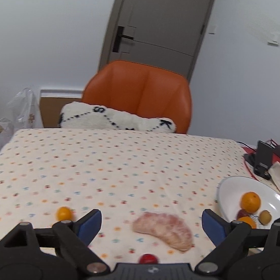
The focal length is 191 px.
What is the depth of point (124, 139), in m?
0.48
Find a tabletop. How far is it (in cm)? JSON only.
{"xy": [103, 170], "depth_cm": 35.1}
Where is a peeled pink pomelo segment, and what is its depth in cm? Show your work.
Location: (164, 230)
Opposite edges: (160, 240), (171, 214)
Apparent span = √((171 − 160)² + (240 − 214)²) = 28 px
Physical span ≈ 4.1 cm
Depth = focal length × physical span / apparent span = 191 × 4.1 / 28 = 28.0 cm
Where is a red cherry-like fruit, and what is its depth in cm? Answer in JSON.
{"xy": [148, 258], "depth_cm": 20.5}
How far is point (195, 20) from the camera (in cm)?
136.3
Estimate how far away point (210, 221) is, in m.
0.13
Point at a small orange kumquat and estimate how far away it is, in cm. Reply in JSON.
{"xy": [64, 213], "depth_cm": 22.6}
